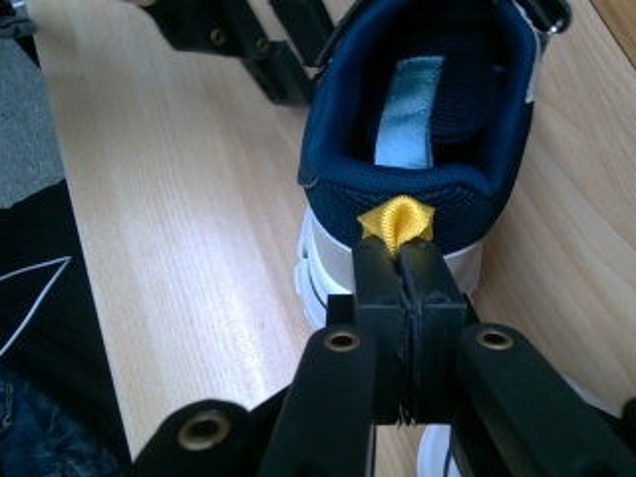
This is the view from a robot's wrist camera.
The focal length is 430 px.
Please tell me the depth of the light blue insole strip near <408, 110> as seen from the camera.
[A] 21.4 centimeters
[B] 13.1 centimeters
Answer: B
Please tell me the depth of the point at <627, 169> as seen from the camera.
[A] 20.5 centimeters
[B] 65.5 centimeters
[C] 36.7 centimeters
[D] 11.5 centimeters
Answer: A
Please tell me the depth of the point at <108, 36> as seen from the camera.
[A] 25.9 centimeters
[B] 17.0 centimeters
Answer: A
